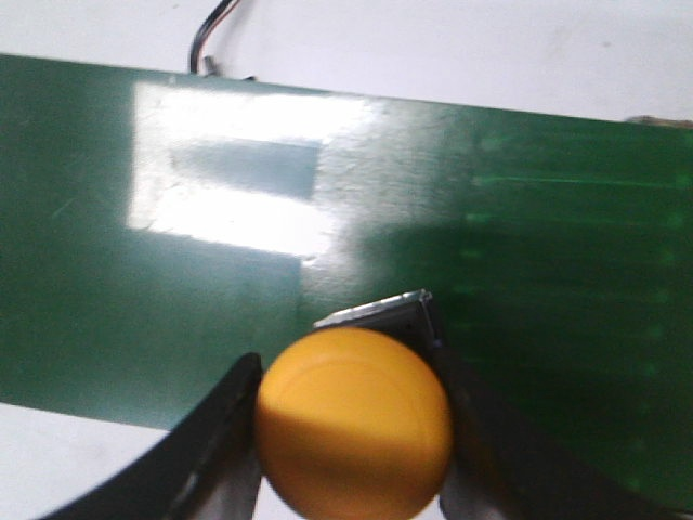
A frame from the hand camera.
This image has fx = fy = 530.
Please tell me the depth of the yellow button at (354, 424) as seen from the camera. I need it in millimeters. 92 millimetres
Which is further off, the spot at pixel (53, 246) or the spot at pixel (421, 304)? The spot at pixel (53, 246)
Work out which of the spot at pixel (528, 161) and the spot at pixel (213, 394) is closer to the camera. The spot at pixel (213, 394)
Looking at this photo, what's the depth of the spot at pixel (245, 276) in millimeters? 224 millimetres
